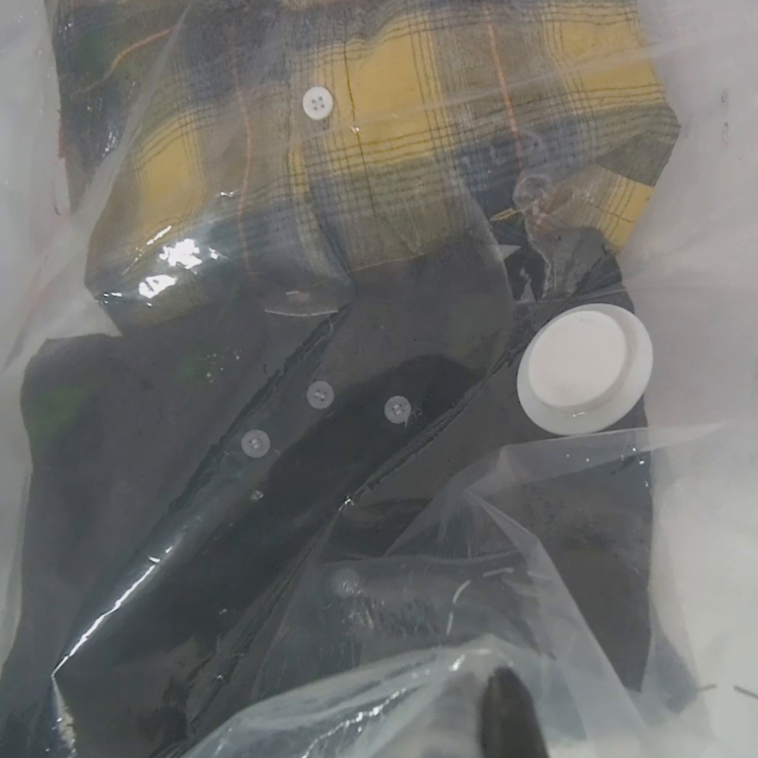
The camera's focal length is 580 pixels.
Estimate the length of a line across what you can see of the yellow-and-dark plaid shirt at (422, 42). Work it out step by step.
Real size ≈ 29.2 cm
Endpoints: (60, 90), (636, 14)
Apparent size = √((636 − 60)² + (90 − 14)²) = 581 px
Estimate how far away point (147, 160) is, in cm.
25.5
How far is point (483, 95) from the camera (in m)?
0.24
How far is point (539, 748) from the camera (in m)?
0.08
